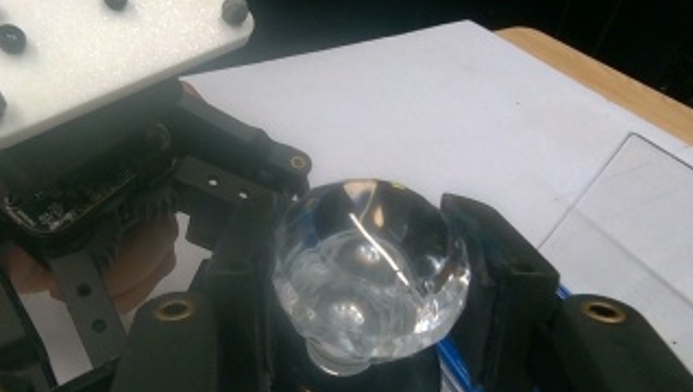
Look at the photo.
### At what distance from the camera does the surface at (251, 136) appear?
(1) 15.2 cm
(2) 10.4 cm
(1) 15.2 cm

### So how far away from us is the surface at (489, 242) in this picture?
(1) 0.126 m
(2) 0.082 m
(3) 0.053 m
(2) 0.082 m

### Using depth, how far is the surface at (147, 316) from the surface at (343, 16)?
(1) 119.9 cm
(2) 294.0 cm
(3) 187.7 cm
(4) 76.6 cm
(1) 119.9 cm

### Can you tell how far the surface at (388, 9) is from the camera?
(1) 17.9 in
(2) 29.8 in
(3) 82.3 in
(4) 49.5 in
(4) 49.5 in

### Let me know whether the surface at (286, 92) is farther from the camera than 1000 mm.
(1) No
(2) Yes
(1) No

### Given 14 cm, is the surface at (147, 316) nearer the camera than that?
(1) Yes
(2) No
(1) Yes

